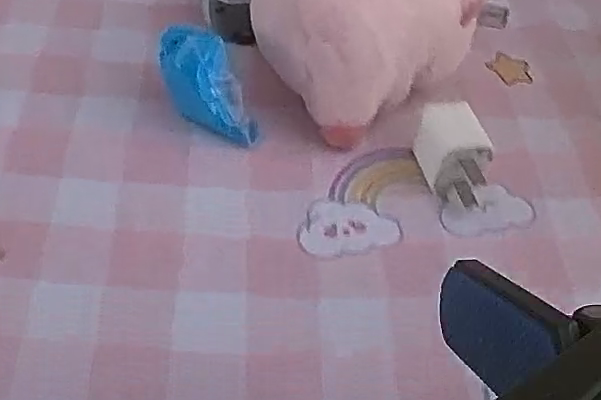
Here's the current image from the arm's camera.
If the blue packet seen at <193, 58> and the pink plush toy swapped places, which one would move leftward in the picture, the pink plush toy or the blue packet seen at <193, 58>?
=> the pink plush toy
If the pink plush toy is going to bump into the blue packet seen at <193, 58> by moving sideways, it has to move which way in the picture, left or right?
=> left
